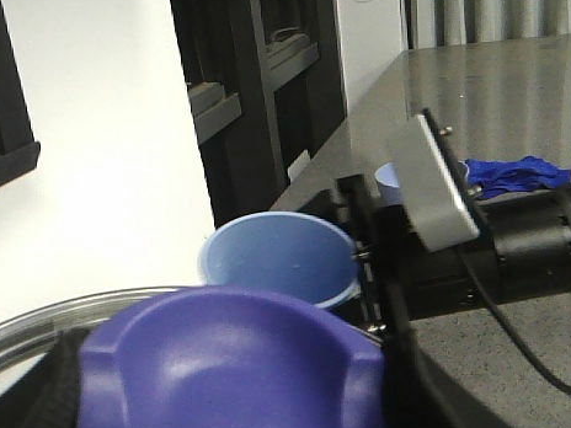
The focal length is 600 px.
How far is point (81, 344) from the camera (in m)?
0.096
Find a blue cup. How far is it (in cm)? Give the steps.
Pixel: (281, 255)
Endpoints: (208, 239), (359, 270)
Size in pixels = sqrt((359 - 208)^2 + (270 - 239)^2) = 154 px
Real size ≈ 8.4 cm
Distance = focal length * real size / size in pixels = 600 * 8.4 / 154 = 32.7 cm
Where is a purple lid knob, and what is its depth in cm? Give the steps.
Pixel: (229, 406)
Endpoints: (80, 404), (382, 404)
Size in pixels = 382 - 80 = 302 px
Real size ≈ 4.7 cm
Distance = focal length * real size / size in pixels = 600 * 4.7 / 302 = 9.3 cm
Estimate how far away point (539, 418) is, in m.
0.554
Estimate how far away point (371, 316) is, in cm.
31.9
